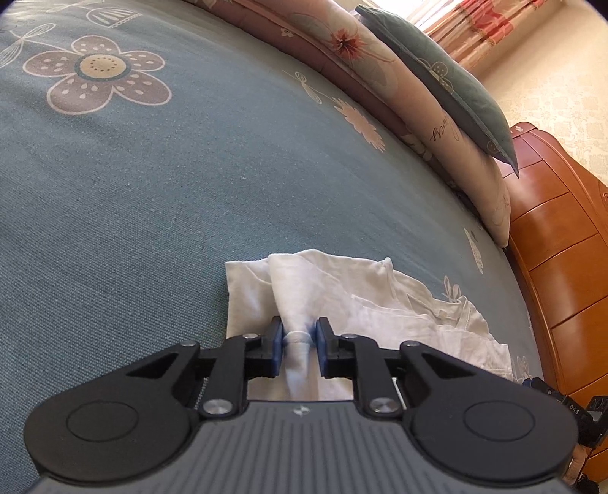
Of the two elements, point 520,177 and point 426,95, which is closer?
point 426,95

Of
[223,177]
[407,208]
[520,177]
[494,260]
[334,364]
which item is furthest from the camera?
[520,177]

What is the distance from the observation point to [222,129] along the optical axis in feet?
0.777

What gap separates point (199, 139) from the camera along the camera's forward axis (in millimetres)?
212

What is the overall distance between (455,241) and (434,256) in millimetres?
163

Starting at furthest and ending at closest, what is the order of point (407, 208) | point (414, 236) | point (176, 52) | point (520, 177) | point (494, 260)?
point (520, 177)
point (494, 260)
point (407, 208)
point (414, 236)
point (176, 52)

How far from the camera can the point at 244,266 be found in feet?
0.525

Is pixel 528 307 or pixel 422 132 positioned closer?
pixel 422 132

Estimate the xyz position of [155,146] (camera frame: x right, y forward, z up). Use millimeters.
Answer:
(-108, 180, 82)

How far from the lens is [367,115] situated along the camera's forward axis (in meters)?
0.607

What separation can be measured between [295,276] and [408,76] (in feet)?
2.188

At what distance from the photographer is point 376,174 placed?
0.412 meters

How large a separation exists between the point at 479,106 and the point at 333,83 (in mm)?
475

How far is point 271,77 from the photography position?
1.267 feet

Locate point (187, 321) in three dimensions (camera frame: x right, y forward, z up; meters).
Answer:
(-0.058, 0.136, -0.033)

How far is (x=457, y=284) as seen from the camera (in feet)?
1.313

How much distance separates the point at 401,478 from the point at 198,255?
151 mm

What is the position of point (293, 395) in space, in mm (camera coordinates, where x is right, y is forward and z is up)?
(-3, 129, -69)

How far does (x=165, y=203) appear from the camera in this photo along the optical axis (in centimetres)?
16.3

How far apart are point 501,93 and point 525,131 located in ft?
2.013

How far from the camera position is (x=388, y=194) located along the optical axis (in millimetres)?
400

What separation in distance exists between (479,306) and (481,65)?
2.300 meters
